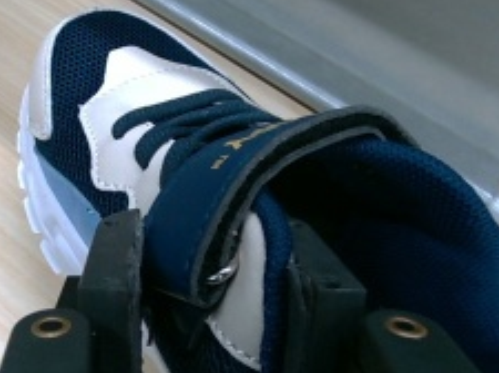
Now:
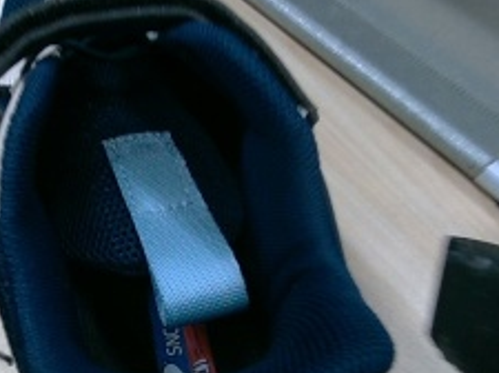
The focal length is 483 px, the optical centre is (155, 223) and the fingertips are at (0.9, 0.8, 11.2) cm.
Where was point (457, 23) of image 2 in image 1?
[431, 67]
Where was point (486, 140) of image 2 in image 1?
[484, 178]
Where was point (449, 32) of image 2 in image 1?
[426, 77]
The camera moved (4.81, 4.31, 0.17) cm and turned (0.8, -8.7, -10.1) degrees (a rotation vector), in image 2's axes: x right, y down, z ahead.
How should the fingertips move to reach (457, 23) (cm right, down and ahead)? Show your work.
Match in image 1: (431, 67)
Lens distortion: small
Corrected for the turn = (431, 67) rotated by (-0.8, 8.7, 10.1) degrees = (563, 120)
Shift in x = 563 - 457 = 106 px
Pixels from centre = 563 - 155 = 408 px
Depth = (focal length × move right - pixels from centre × move ahead) / shift = (483 × 4.81 - 408 × 0.17) / 106 = (2323.23 - 69.36) / 106 = 2253.87 / 106 = 21.3 cm
Right of the camera ≈ 13.5 cm
Down from the camera ≈ -8.9 cm
From the fingertips = (right, down, depth) - fingertips = (13.5, -8.9, 21.3) - (0.9, 0.8, 11.2) = (12.6, -9.7, 10.1) cm
Would closing now pinch that exact spot? no
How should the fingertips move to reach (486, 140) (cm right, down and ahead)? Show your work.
Match in image 1: (484, 178)
Lens distortion: small
Corrected for the turn = (484, 178) rotated by (-0.8, 8.7, 10.1) degrees = (607, 252)
Shift in x = 607 - 486 = 121 px
Pixels from centre = 607 - 155 = 452 px
Depth = (focal length × move right - pixels from centre × move ahead) / shift = (483 × 4.81 - 452 × 0.17) / 121 = (2323.23 - 76.84) / 121 = 2246.39 / 121 = 18.6 cm
Right of the camera = (x - centre x) × depth / focal length = (486 - 155) × 18.6 / 483 = 12.7 cm
Down from the camera = (y - centre y) × depth / focal length = (140 - 223) × 18.6 / 483 = -3.2 cm
From the fingertips = (right, down, depth) - fingertips = (12.7, -3.2, 18.6) - (0.9, 0.8, 11.2) = (11.8, -4.0, 7.4) cm
Would closing now pinch that exact spot? no
